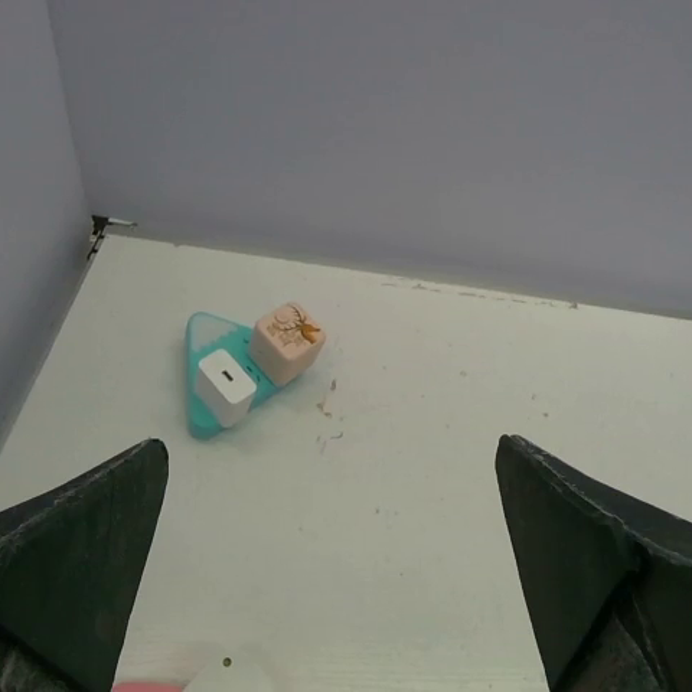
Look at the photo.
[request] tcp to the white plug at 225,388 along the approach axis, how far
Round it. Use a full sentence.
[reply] Measured along the approach axis, the fingertips are short of the white plug at 225,388 by 23 cm.
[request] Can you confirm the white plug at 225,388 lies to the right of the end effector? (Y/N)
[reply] N
